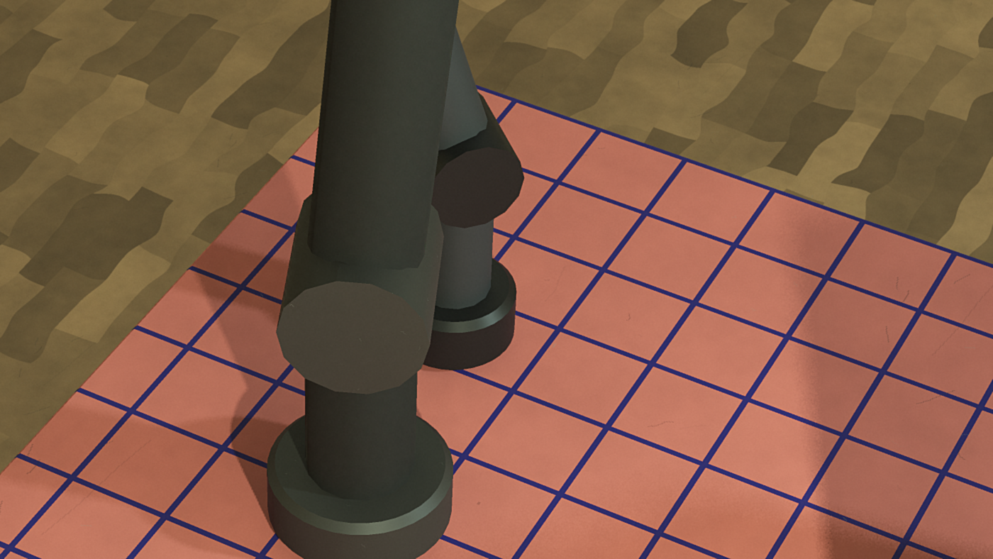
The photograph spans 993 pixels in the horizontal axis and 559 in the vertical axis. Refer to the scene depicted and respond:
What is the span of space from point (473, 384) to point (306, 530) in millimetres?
158

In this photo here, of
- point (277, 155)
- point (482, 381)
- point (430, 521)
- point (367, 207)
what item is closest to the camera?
point (367, 207)

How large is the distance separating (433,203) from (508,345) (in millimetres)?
124

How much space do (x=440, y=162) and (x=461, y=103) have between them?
34mm

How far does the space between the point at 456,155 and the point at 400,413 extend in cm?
14.0

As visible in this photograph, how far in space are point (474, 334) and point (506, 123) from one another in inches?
8.52

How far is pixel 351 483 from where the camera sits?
1400 millimetres

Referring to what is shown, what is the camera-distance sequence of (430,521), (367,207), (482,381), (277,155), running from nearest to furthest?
(367,207)
(430,521)
(482,381)
(277,155)

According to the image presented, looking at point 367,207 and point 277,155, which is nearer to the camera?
point 367,207

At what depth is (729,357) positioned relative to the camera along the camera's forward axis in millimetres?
1545

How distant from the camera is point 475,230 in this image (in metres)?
1.48

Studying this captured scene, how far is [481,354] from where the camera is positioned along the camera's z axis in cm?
152.2

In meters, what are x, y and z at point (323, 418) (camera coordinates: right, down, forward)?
(-0.083, 0.067, 1.378)

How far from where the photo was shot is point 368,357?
1327mm

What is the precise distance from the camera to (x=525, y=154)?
5.472ft

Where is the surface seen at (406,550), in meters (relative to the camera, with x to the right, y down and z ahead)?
(-0.045, 0.133, 1.413)

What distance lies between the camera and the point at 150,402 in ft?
4.93

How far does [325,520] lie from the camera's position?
1.40 meters

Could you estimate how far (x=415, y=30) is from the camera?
1217mm

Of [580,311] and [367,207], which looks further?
[580,311]

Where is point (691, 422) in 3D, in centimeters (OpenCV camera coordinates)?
(10.2, 7.5, 150.7)

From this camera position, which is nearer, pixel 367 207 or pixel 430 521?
pixel 367 207

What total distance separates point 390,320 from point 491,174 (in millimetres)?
161
